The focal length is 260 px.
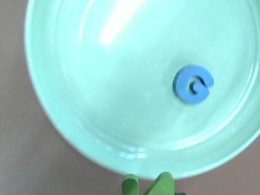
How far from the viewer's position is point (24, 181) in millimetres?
217

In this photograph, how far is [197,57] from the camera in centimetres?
20.8

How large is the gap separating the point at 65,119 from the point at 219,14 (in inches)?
5.78

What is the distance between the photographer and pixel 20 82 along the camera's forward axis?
0.204 metres

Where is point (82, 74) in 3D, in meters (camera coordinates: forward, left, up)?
(0.203, 0.035, 0.018)

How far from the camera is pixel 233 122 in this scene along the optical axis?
0.700ft

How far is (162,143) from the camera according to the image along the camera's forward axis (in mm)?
217

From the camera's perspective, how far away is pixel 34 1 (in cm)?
17.7

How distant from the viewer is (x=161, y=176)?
14.3cm

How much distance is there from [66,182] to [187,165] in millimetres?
103

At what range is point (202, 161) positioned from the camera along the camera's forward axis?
0.706ft

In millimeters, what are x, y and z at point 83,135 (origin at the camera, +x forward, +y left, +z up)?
(208, 36, -30)

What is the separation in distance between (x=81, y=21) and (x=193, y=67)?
9.2 cm

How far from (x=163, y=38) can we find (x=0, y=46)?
0.119 metres
